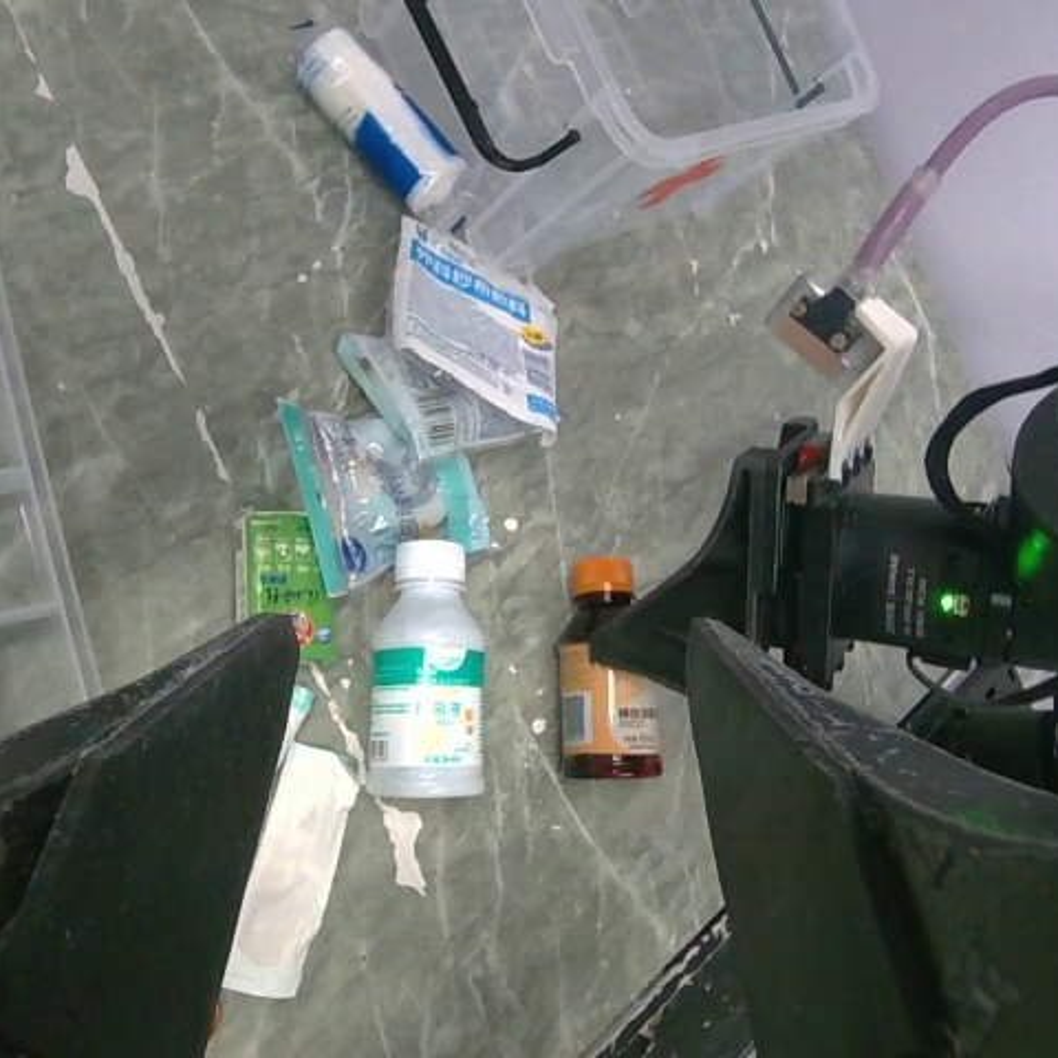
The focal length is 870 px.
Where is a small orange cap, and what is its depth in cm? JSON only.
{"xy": [600, 574], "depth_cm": 40.9}
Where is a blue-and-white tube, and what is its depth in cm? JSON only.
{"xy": [355, 93], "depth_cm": 38.3}
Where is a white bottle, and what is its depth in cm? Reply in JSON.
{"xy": [428, 640], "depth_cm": 32.9}
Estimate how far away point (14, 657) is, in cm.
28.8
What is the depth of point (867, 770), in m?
0.082
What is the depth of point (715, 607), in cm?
32.9
